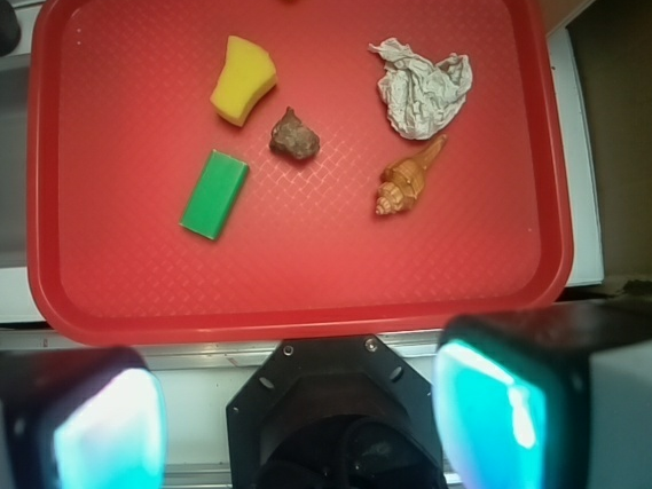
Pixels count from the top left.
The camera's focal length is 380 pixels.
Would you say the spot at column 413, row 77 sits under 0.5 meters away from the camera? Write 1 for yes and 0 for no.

1

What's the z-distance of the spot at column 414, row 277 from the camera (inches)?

I'd say 11.3 inches.

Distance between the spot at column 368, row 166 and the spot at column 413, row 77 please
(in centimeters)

~7.2 centimeters

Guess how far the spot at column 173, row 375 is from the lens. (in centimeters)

Maybe 27.3 centimeters.

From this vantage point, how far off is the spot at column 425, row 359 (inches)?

It's roughly 11.3 inches from the lens.

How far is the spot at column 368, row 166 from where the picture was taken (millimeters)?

Roughly 289 millimeters from the viewpoint.

